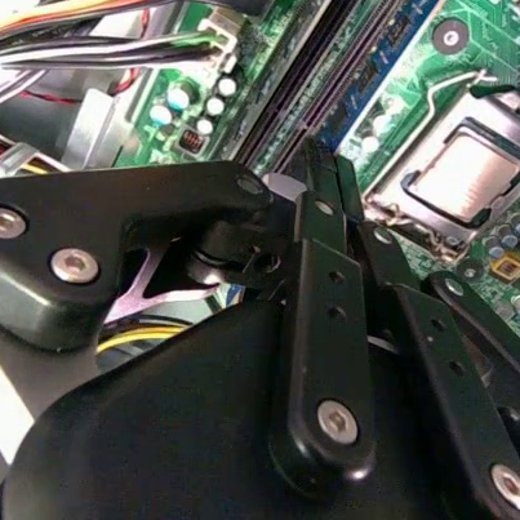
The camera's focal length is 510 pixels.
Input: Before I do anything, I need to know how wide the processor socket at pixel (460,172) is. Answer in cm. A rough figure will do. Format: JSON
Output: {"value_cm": 6}
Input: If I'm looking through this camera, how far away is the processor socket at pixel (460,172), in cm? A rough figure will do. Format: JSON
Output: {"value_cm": 19}
